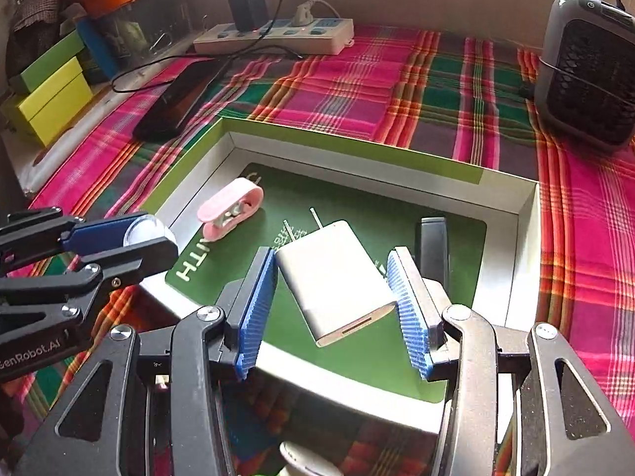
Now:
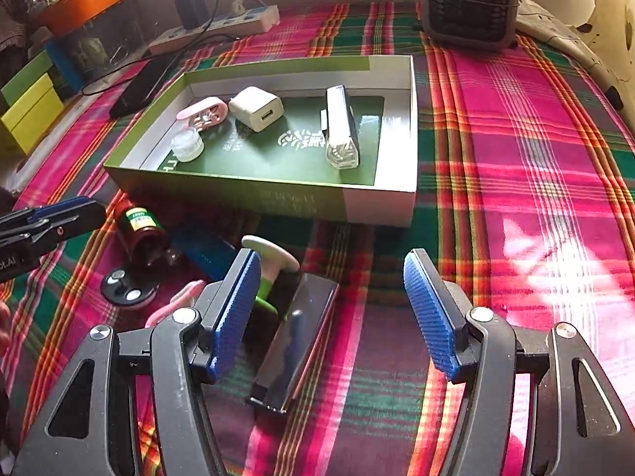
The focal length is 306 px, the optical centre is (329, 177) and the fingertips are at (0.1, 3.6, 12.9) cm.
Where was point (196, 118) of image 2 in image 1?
[225, 214]
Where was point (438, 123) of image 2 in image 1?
[543, 280]
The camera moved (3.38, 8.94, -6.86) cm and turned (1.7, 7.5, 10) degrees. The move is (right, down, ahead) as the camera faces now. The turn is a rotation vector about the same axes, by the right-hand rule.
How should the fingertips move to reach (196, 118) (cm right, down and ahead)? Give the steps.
Match in image 1: (225, 214)
Lens distortion: small
Without the rotation = (225, 214) rotated by (-1.7, -7.5, -10) degrees = (187, 248)
Disparity in y = 248 - 118 = 130 px
Pixels from centre = 248 - 177 = 71 px
Depth = (focal length × move down - pixels from centre × move ahead) / disparity = (306 × 8.94 - 71 × (-6.86)) / 130 = (2735.64 - (-487.06)) / 130 = 3222.7 / 130 = 24.8 cm
Right of the camera ≈ -11.8 cm
Down from the camera ≈ -5.3 cm
Offset = (right, down, depth) - fingertips = (-11.8, -5.3, 24.8) - (0.1, 3.6, 12.9) = (-11.9, -8.9, 11.9) cm
If I closed now, would that point be between the fingertips? no
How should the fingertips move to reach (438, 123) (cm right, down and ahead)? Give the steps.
Match in image 1: (543, 280)
Lens distortion: too large to triangulate
Depth ≈ 23.0 cm
Right of the camera ≈ 8.7 cm
Down from the camera ≈ -4.4 cm
Offset = (right, down, depth) - fingertips = (8.7, -4.4, 23.0) - (0.1, 3.6, 12.9) = (8.6, -8.0, 10.1) cm
If I closed now, would that point be between the fingertips? no
